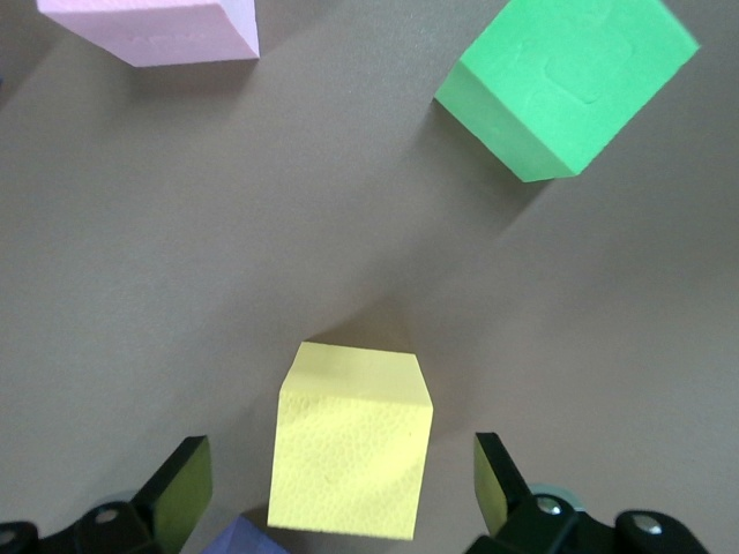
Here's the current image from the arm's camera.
Q: What's the extra depth of the point at x=472, y=255 beyond the loose yellow block at x=350, y=439? Answer in centimetres. Roughly is fine.
A: 4
Q: the depth at the point at x=562, y=345? Answer in centimetres. Roughly is fine.
A: 23
Q: Say the depth of the point at x=221, y=373. Answer in centimetres. Roughly is fine.
A: 23
Q: Give the depth of the point at x=559, y=79 relative to the camera. Answer in centimetres. Roughly is fine.
A: 16
